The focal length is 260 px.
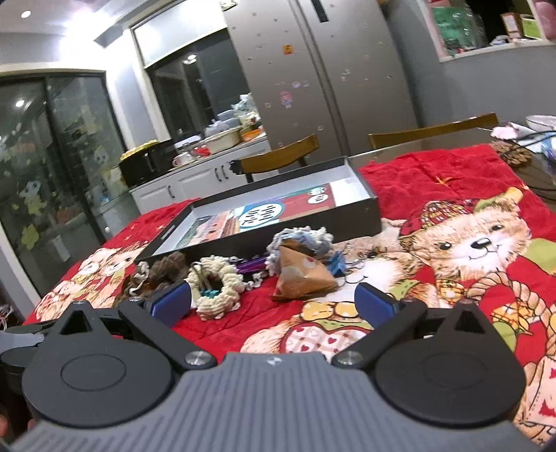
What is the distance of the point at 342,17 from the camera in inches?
44.62

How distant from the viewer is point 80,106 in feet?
5.571

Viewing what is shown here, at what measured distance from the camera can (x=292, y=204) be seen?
412 mm

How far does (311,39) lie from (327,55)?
0.444 ft

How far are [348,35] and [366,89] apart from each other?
0.355 metres

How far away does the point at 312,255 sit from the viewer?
0.231m

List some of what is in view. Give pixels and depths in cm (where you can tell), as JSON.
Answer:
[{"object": "packet", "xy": [302, 278], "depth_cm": 21.0}, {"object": "cream scrunchie", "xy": [215, 288]}]

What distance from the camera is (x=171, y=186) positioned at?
2.050 m

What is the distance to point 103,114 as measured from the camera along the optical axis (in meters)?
2.009

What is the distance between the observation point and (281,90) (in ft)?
4.474

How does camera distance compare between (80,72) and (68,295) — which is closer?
(68,295)

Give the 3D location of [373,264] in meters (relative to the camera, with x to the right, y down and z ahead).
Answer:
(0.090, 0.041, 0.225)

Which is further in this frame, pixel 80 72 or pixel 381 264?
pixel 80 72

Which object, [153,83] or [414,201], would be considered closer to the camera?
[414,201]

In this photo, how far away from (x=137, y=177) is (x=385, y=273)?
2.327m

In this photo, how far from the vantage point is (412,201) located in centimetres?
29.3

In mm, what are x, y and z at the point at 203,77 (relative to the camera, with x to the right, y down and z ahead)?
(-678, -1345, 2109)

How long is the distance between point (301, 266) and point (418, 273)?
10.0cm
